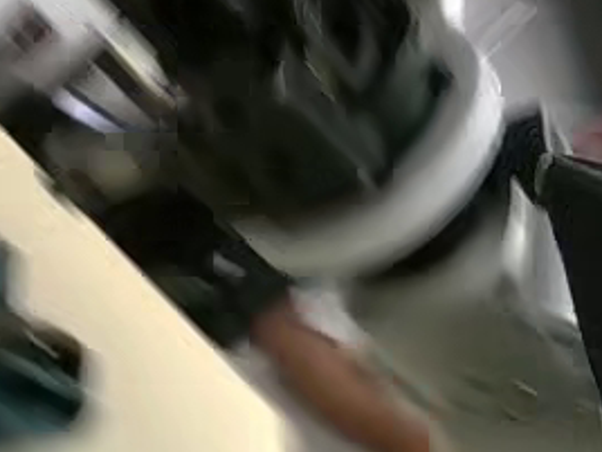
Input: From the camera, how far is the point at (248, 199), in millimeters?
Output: 167 mm
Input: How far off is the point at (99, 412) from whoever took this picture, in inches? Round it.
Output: 18 in
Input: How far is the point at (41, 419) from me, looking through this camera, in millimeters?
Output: 369 mm
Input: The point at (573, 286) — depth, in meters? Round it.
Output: 0.11 m
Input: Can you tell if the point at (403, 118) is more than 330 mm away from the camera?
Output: no
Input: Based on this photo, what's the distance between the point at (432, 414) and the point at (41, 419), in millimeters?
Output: 193 mm
